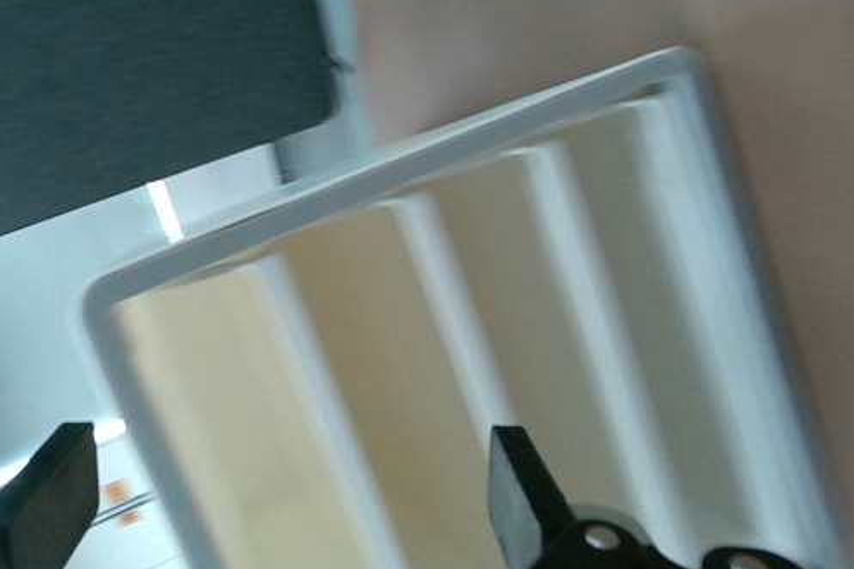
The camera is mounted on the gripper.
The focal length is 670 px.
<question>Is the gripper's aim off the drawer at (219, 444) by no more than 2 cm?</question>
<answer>no</answer>
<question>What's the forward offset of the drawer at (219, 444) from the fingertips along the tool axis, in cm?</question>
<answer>8.6 cm</answer>
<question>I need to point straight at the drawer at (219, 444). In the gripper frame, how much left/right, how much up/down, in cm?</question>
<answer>left by 3.4 cm and down by 3.5 cm</answer>
